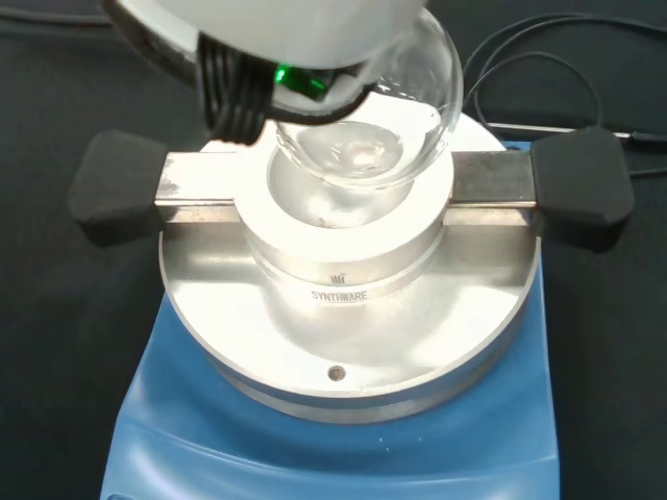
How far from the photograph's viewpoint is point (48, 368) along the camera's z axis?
12.31 inches

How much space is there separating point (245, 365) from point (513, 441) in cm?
9.7

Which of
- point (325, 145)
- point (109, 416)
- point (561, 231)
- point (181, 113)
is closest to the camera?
point (325, 145)

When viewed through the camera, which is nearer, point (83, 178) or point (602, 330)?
point (83, 178)

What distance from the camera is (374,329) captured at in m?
0.216

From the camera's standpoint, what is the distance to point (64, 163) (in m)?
0.387

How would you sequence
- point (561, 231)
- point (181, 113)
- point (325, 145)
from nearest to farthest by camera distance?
1. point (325, 145)
2. point (561, 231)
3. point (181, 113)

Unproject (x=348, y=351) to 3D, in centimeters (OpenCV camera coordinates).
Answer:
(0.4, 3.4, 21.2)

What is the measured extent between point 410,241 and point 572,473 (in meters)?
0.141

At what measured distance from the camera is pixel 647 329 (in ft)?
1.007

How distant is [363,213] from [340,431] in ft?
0.259

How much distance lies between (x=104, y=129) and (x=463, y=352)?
0.948 feet

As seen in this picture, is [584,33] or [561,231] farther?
[584,33]

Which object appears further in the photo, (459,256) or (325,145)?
(459,256)

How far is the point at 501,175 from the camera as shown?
0.723 feet

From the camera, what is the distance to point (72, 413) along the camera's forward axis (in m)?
0.300

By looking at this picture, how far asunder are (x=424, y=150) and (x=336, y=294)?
0.202ft

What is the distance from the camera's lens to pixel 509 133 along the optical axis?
380mm

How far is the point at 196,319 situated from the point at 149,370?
0.041 m

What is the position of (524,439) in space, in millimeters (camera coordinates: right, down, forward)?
(66, 66, 224)

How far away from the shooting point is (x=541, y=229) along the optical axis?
0.219 metres

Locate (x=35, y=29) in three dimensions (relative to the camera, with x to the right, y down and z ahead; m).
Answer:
(-0.215, -0.159, 0.460)

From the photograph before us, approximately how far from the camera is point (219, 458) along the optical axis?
0.225m
